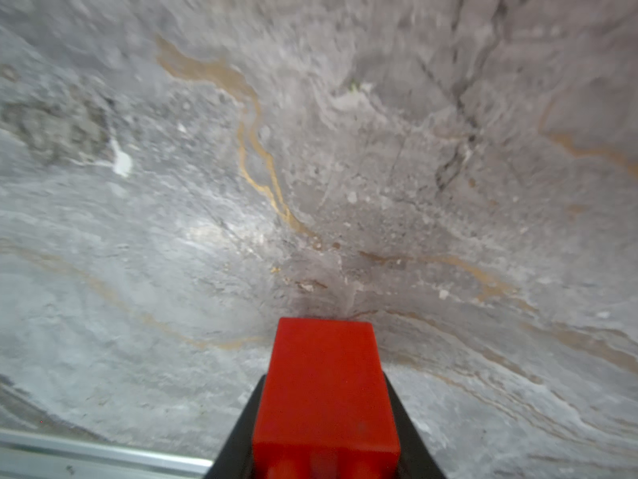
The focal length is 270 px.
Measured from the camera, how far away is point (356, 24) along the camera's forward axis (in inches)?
2.83

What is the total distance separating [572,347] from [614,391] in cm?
2.8

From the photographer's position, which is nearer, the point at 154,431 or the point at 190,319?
the point at 190,319

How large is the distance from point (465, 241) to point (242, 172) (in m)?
0.078

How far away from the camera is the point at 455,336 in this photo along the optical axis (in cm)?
10.3

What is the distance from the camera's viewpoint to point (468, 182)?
0.084m

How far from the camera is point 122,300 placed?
0.111 meters

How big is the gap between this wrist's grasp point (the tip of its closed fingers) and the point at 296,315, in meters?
0.026

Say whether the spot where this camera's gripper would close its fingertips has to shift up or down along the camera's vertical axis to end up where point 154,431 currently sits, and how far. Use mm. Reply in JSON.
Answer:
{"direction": "down", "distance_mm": 42}

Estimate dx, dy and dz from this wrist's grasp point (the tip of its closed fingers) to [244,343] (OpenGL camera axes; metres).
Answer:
(-0.033, 0.009, -0.018)

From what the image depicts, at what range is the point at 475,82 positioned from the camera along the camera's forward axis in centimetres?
7.4

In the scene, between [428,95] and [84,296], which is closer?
[428,95]

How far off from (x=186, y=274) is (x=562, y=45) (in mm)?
135

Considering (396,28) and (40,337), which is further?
(40,337)

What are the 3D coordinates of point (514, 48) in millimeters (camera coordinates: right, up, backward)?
(52, 48, -71)

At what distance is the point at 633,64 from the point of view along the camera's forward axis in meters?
0.070

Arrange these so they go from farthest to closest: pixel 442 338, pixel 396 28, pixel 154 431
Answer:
pixel 154 431
pixel 442 338
pixel 396 28

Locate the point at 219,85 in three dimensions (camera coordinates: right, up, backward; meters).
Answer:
(-0.030, 0.043, -0.080)

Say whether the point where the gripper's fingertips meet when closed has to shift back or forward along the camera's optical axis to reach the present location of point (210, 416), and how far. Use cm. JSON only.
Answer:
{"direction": "forward", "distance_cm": 3.6}

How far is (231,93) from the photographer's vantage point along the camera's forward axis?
8.0 centimetres

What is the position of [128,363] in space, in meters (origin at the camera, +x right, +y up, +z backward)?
(-0.087, -0.053, -0.124)

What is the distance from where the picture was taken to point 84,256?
0.346ft

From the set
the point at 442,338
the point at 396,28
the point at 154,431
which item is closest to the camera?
the point at 396,28

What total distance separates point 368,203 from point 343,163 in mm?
15

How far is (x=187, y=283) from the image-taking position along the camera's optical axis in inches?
4.16

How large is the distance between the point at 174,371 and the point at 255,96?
115 millimetres
